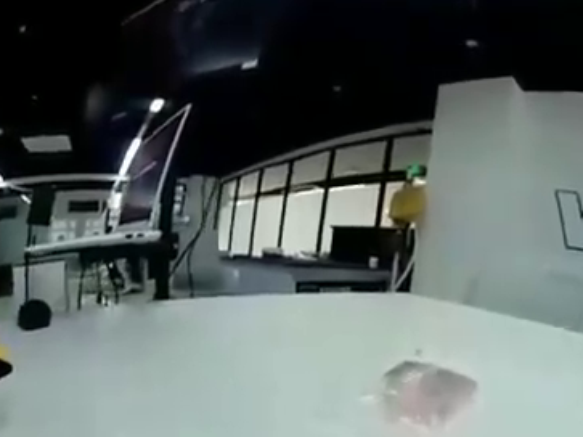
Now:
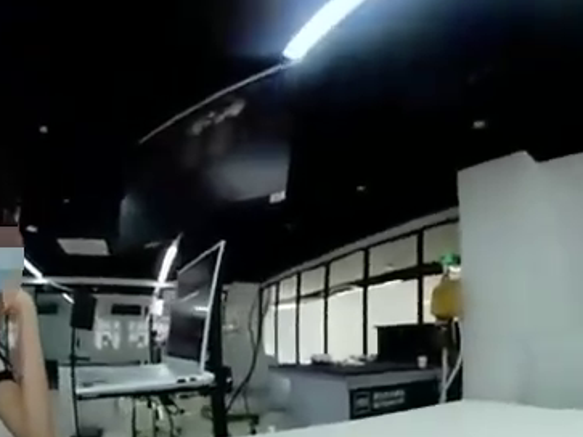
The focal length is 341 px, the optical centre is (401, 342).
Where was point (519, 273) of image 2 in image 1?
[483, 192]
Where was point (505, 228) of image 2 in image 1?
[477, 146]
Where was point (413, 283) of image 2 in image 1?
[375, 188]
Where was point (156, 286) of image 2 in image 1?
[116, 180]
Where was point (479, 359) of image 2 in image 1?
[430, 267]
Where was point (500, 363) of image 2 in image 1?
[451, 275]
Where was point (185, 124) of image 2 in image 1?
[172, 3]
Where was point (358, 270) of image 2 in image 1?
[322, 171]
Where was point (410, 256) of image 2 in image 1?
[376, 162]
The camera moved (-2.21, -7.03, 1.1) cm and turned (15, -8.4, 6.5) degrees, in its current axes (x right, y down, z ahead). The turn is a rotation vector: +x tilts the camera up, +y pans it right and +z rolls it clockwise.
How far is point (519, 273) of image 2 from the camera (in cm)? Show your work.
Match in image 1: (483, 192)
Lens distortion: too large to triangulate
Depth ≈ 262.9 cm
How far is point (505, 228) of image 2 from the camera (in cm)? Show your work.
Match in image 1: (477, 146)
Lens distortion: too large to triangulate
Depth ≈ 269.1 cm
